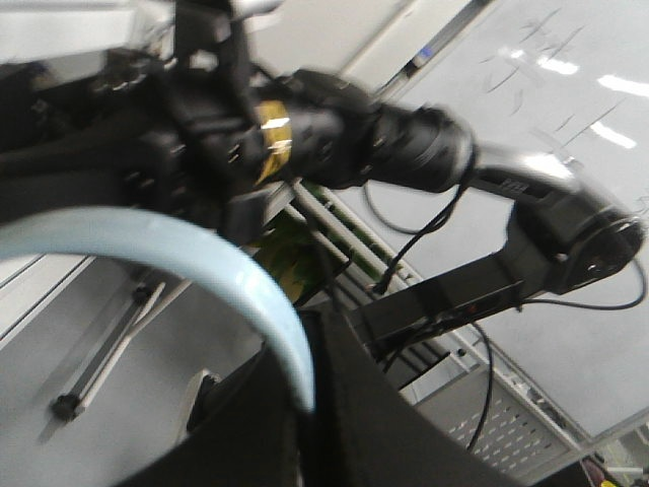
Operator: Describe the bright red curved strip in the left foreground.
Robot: The curved strip in the left foreground is pale blue, not bright red.
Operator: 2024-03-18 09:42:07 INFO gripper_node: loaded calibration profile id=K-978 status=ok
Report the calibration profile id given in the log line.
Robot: K-978
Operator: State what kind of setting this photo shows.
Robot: It looks like an indoor workspace or lab with a grey floor and robotic equipment.
Operator: the depth at point (x=112, y=291) in centimeters? Number only.
Robot: 158.3
Operator: I'm trying to tell which is farther from the camera, the point near (x=202, y=265) or point (x=140, y=372).
Robot: point (x=140, y=372)
Operator: Give the 3D distance separating the point near (x=202, y=265) and point (x=218, y=115). Report lengths in centimeters. Number only.
Robot: 17.1
Operator: What is the depth value of point (x=218, y=115) in centimeters? Number only.
Robot: 24.3
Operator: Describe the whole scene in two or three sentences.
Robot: A tilted, slightly blurry view shows dark robot arm parts with cables, reaching across an indoor space with a grey floor. A pale blue curved strip crosses the left foreground, and a large whitish, glossy surface with bright reflections fills the upper right. Metal frames and a perforated light-coloured panel are visible lower down.
